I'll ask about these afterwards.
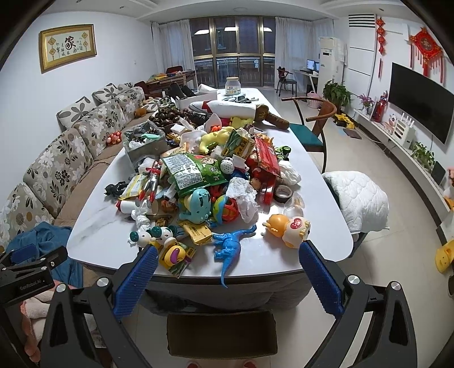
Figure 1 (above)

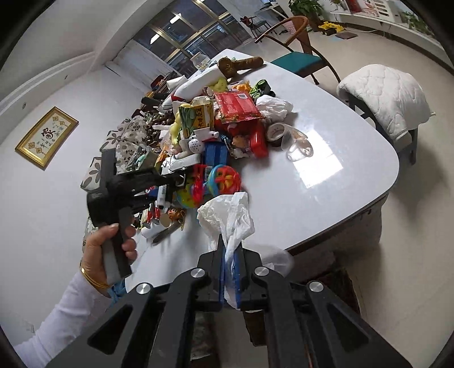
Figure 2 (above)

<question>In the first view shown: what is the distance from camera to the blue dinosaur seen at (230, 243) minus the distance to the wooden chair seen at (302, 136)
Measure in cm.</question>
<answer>around -92.4 centimetres</answer>
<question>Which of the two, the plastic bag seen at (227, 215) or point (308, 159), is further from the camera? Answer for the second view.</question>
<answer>point (308, 159)</answer>
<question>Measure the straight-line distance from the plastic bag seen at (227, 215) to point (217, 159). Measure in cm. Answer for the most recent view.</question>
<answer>around 19.9 centimetres</answer>
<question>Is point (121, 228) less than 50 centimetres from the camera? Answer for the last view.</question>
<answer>yes</answer>
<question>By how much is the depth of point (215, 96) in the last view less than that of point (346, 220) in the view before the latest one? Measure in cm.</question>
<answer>30.3 centimetres</answer>
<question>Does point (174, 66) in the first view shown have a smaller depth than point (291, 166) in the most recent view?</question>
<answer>no</answer>
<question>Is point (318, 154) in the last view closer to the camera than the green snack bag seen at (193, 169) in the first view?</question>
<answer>yes</answer>
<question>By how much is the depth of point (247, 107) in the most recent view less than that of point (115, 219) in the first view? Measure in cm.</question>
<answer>10.2 centimetres</answer>
